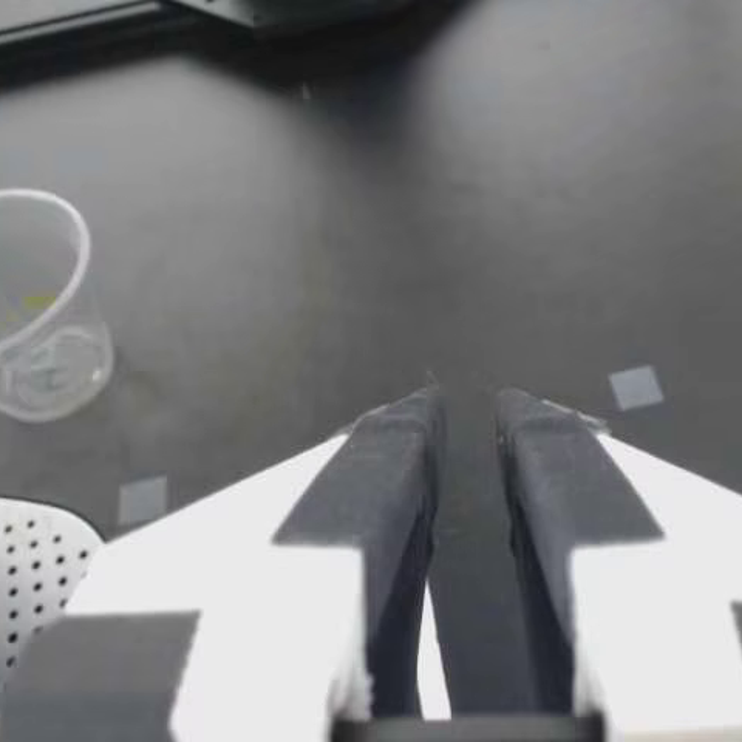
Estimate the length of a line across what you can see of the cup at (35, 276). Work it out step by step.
True size ≈ 9.9 cm
Endpoints: (35, 190), (35, 421)
Size in pixels = 421 − 190 = 231 px
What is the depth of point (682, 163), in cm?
47.5
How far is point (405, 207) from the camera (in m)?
0.476
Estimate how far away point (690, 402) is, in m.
0.401
